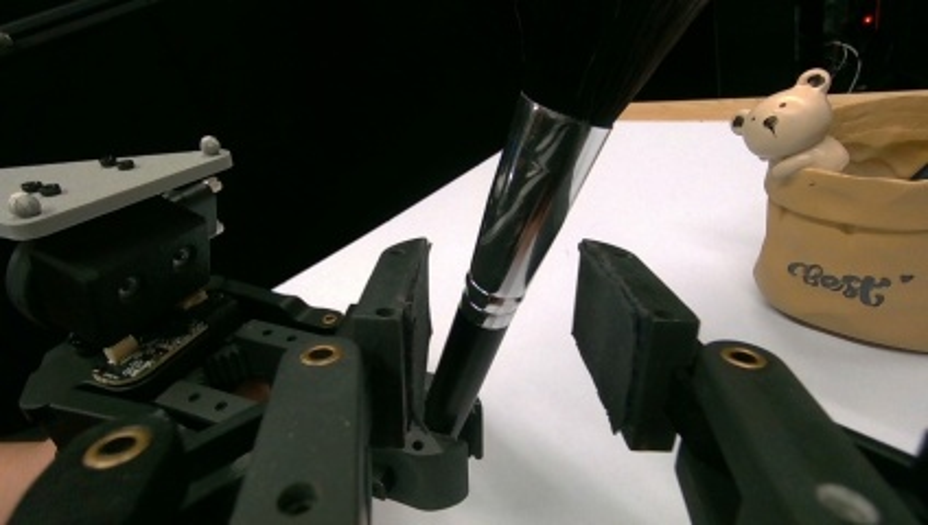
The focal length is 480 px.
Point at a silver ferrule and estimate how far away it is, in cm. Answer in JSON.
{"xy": [552, 147], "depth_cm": 7.7}
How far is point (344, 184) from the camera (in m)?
1.13
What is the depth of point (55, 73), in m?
0.77
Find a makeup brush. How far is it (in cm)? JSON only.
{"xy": [598, 42], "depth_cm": 6.5}
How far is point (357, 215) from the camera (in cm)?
116.2
